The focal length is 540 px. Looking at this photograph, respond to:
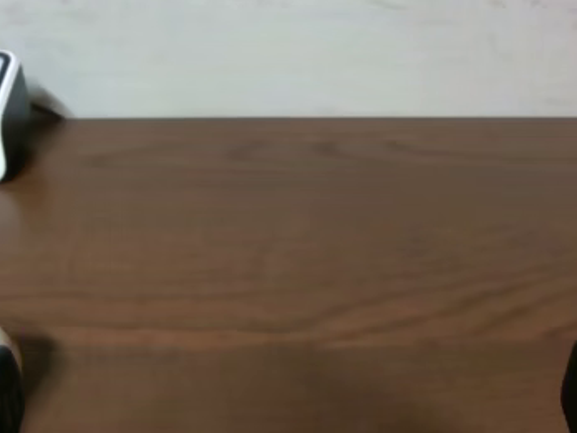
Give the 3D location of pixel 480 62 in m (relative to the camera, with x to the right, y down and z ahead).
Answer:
(0.206, -0.166, 0.574)

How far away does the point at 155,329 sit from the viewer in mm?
328

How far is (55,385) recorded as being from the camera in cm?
29.1

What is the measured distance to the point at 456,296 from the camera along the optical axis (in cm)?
35.9

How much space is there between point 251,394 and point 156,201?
21.3 centimetres

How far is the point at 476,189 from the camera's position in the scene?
0.477 meters

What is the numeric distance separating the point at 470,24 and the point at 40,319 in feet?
1.589

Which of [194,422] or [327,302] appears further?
[327,302]

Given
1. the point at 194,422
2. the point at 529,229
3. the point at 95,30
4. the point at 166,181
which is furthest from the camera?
the point at 95,30

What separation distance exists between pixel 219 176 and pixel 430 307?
0.228 meters

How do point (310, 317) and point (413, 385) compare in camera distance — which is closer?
point (413, 385)

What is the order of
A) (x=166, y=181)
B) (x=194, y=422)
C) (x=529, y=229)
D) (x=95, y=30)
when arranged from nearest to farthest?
(x=194, y=422) < (x=529, y=229) < (x=166, y=181) < (x=95, y=30)

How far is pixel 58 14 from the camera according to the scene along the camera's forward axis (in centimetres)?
52.6

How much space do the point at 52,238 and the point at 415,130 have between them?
1.239ft

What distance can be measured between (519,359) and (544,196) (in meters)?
0.207

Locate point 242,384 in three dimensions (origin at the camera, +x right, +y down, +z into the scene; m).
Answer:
(-0.025, 0.091, 0.295)

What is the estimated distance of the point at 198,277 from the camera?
36.8 centimetres

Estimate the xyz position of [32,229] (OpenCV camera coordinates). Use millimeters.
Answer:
(-197, 10, 412)

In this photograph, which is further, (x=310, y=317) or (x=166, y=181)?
(x=166, y=181)

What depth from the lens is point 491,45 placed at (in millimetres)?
565

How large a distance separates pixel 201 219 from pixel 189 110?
204mm

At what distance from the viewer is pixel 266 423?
274mm

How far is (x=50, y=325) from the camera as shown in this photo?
1.075 feet
